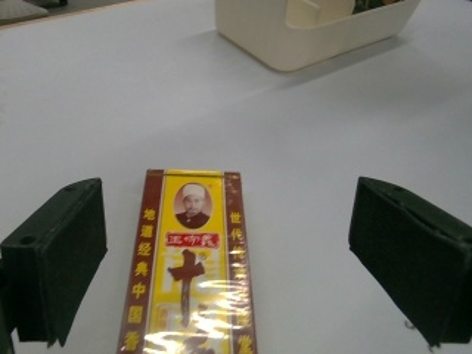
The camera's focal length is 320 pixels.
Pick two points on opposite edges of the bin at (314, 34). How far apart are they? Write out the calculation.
Real size ≈ 19.5 cm
Opposite edges: (223, 36), (390, 36)
Size in the image = 390 − 223 = 167 px
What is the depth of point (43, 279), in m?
0.065
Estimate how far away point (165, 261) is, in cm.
15.8
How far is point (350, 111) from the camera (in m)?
0.287
